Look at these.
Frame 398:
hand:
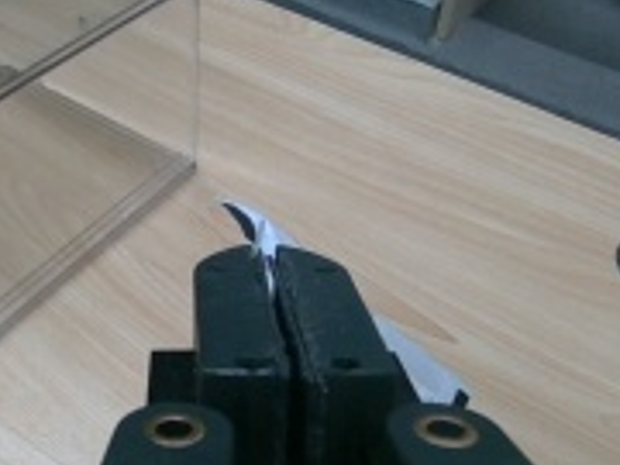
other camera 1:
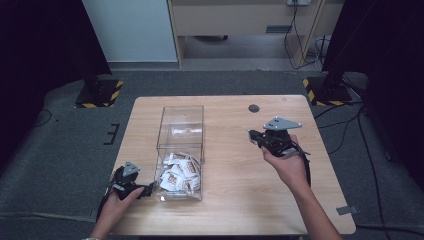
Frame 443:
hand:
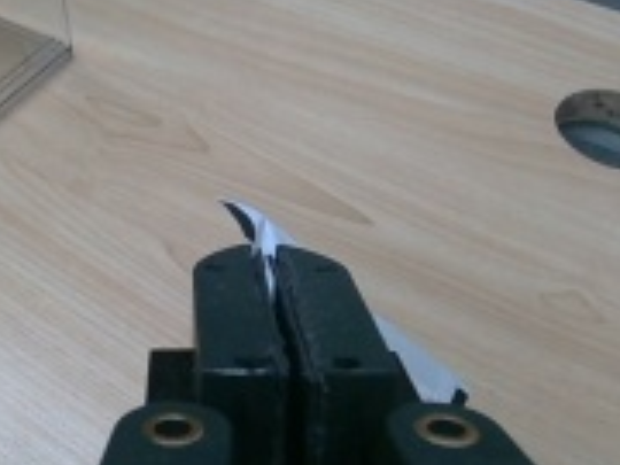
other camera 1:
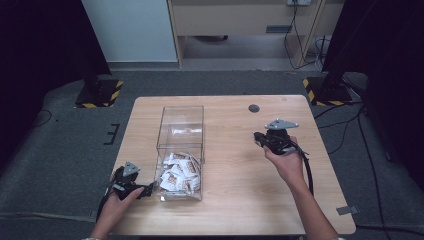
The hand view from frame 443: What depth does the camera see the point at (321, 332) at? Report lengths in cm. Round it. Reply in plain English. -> About 9 cm.
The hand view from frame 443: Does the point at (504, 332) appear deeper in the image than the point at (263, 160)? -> no
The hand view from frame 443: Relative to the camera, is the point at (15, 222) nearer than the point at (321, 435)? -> no
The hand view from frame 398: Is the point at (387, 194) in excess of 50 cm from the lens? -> no
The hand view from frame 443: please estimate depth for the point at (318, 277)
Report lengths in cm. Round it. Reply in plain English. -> It's about 10 cm away.
